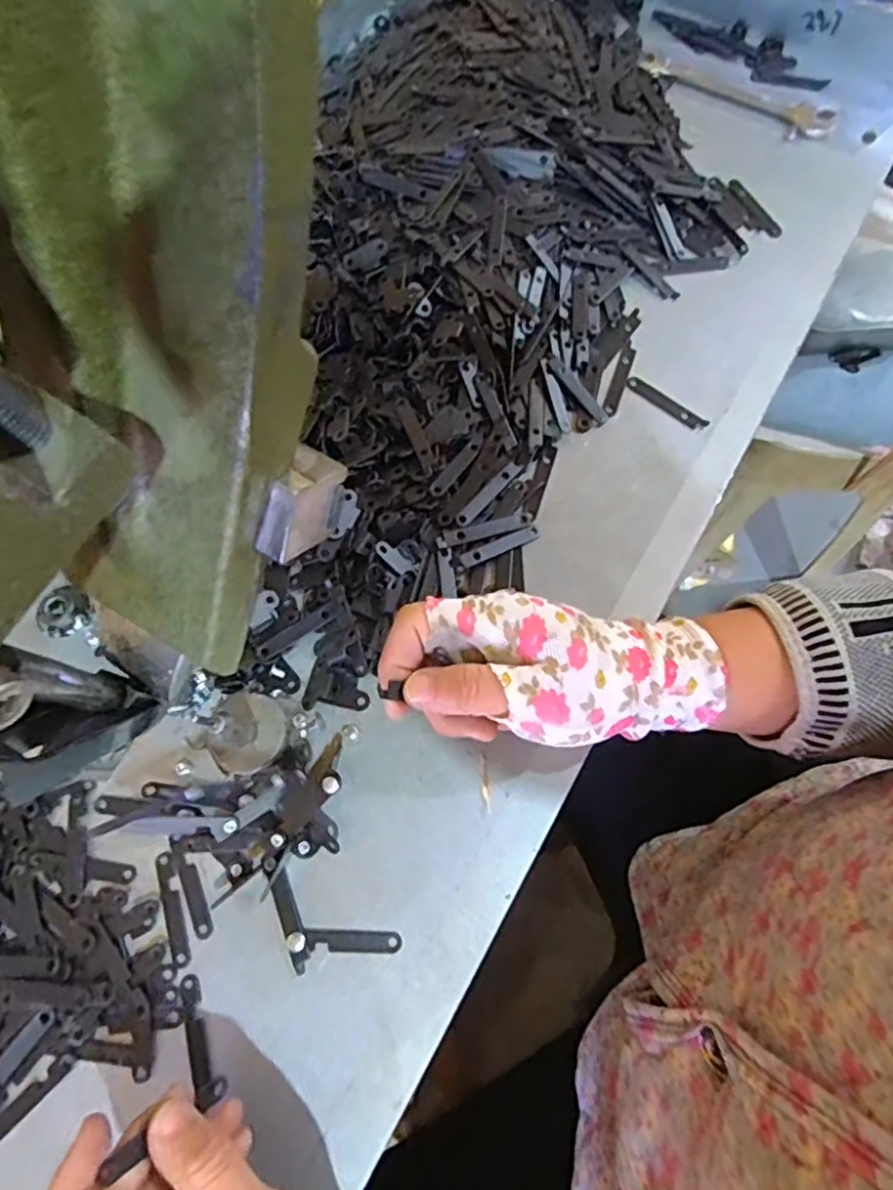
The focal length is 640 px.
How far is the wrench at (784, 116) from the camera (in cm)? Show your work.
Edges: (641, 65), (835, 126)
Physical size across the view ~ 14.4 cm
Size in pixels = sqrt((835 - 641)**2 + (126 - 65)**2) = 203 px
Depth = focal length * physical size / size in pixels = 640 * 14.4 / 203 = 45.4 cm
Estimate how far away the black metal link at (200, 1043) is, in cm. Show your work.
Edges: (190, 974), (213, 1106)
Physical size across the view ~ 6.1 cm
Size in pixels = sqrt((213 - 190)**2 + (1106 - 974)**2) = 134 px
Depth = focal length * physical size / size in pixels = 640 * 6.1 / 134 = 29.1 cm
